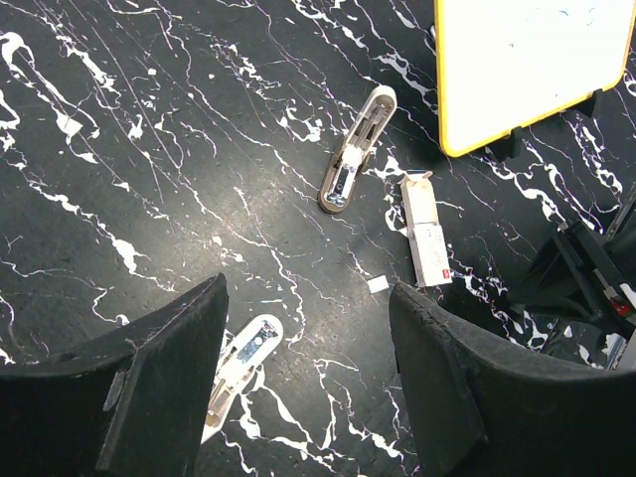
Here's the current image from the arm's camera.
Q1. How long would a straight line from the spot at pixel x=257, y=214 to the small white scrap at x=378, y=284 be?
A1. 4.9 in

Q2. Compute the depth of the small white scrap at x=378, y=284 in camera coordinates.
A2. 13.9 in

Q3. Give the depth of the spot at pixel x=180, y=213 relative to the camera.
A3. 12.3 in

